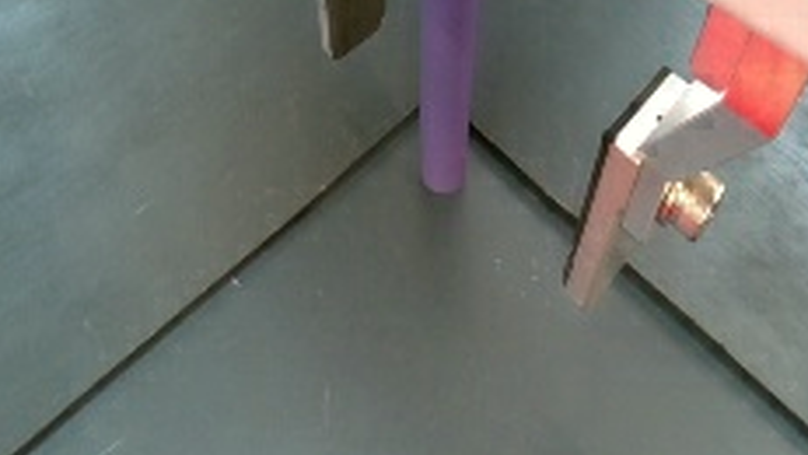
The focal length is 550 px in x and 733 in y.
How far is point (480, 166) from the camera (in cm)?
39.0
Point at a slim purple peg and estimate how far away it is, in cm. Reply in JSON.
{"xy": [449, 33], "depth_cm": 29.8}
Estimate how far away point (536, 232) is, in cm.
36.3
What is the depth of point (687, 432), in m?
0.299
